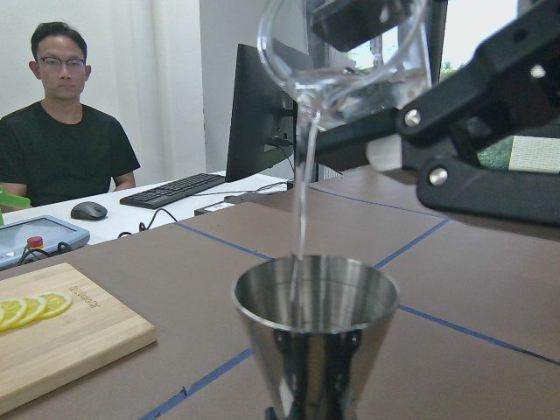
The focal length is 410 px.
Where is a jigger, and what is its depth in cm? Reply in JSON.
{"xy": [333, 375], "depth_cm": 19.1}
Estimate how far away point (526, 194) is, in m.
0.089
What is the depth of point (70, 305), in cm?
46.5
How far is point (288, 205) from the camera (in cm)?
92.9
